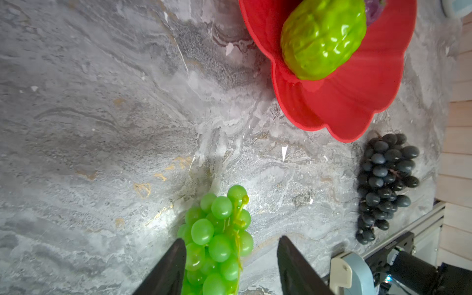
Input: What three-part shift, in the hand's frame, reaches the bumpy lime-green fruit (millimeters)?
Output: right 76, up 112, forward 100
